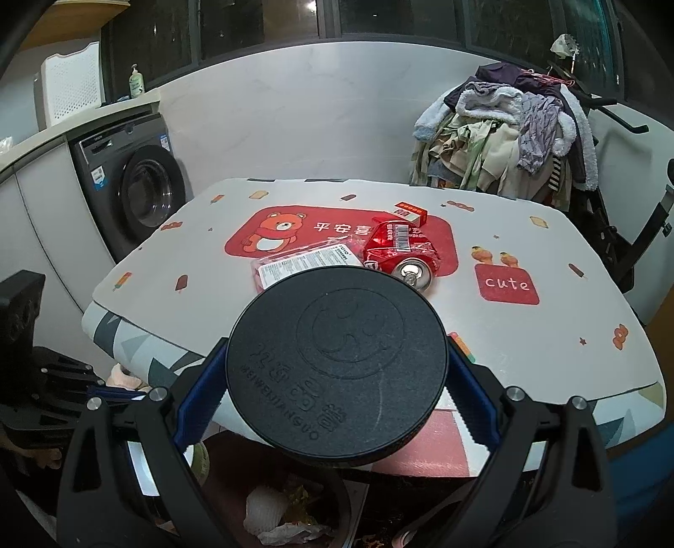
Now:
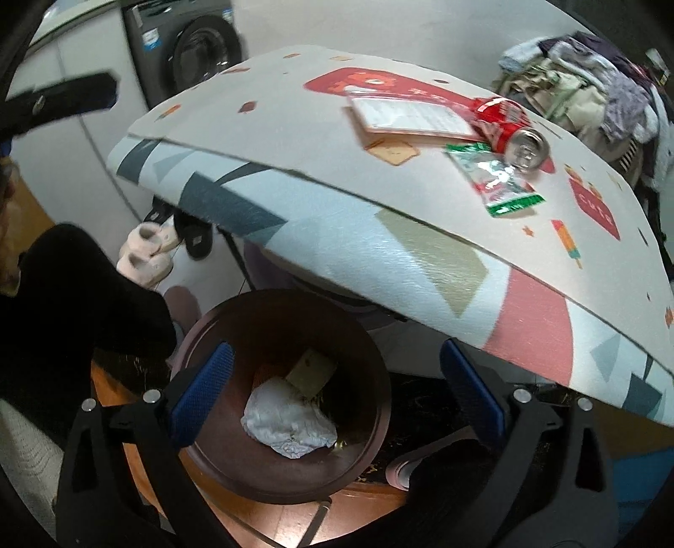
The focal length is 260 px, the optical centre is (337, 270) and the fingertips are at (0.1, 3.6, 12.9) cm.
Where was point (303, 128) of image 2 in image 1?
[222, 309]
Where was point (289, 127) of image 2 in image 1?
[212, 310]
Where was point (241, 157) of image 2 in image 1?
[182, 347]
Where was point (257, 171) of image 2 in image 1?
[195, 360]
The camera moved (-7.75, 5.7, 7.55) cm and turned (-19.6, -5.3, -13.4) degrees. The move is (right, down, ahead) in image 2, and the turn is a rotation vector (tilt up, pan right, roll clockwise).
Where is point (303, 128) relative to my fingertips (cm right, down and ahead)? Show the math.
In image 1: (222, 309)
Lens distortion: too large to triangulate
Depth by eye ≈ 23.6 cm
Right of the camera ≈ -3.5 cm
Down from the camera ≈ -14.5 cm
Offset = (right, down, depth) − fingertips = (-3.5, -14.5, 23.6) − (0.1, 3.6, 12.9) = (-3.6, -18.1, 10.7) cm
Is that point where the fingertips would close? no
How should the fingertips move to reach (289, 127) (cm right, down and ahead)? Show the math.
In image 1: (212, 310)
Lens distortion: too large to triangulate
Depth by eye ≈ 23.7 cm
Right of the camera ≈ -5.0 cm
Down from the camera ≈ -14.7 cm
Offset = (right, down, depth) − fingertips = (-5.0, -14.7, 23.7) − (0.1, 3.6, 12.9) = (-5.1, -18.3, 10.8) cm
Is that point where the fingertips would close? no
